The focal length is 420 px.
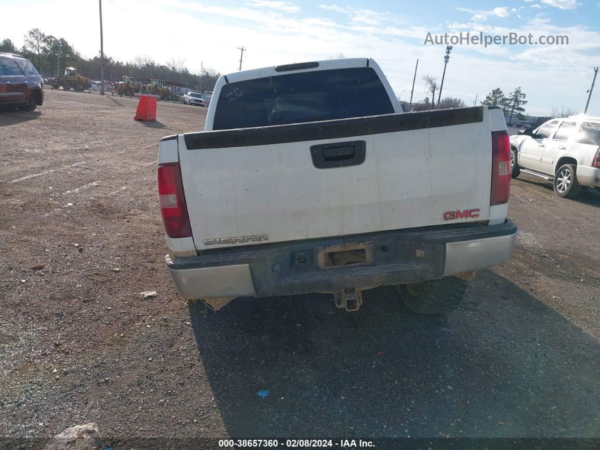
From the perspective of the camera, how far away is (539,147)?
10195 millimetres

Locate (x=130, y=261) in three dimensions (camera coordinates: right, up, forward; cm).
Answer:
(-195, -42, 484)

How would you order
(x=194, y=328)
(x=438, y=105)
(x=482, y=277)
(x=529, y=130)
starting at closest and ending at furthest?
1. (x=194, y=328)
2. (x=482, y=277)
3. (x=529, y=130)
4. (x=438, y=105)

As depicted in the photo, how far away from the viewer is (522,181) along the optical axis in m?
11.3

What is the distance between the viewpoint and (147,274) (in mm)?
4547

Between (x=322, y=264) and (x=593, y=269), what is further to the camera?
(x=593, y=269)

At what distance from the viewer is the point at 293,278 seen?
2.81 metres

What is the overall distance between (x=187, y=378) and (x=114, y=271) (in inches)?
83.5

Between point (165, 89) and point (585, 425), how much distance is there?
53.7 metres

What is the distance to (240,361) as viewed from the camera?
3.11m

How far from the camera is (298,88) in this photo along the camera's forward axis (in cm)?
419

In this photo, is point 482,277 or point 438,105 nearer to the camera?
point 482,277

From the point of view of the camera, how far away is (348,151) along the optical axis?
2.73 m

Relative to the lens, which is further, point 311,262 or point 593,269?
point 593,269

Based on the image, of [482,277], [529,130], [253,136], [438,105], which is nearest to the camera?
[253,136]

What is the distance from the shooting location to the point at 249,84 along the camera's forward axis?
4211 millimetres

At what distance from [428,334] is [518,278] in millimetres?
1857

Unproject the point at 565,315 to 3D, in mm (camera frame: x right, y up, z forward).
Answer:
(2450, -837, 3898)

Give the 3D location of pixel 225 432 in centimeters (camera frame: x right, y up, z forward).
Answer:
(-43, -121, 246)

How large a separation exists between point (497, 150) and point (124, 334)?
10.3 feet

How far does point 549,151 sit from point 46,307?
10353mm

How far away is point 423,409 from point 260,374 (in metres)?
1.10

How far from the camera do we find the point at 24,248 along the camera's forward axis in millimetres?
4894
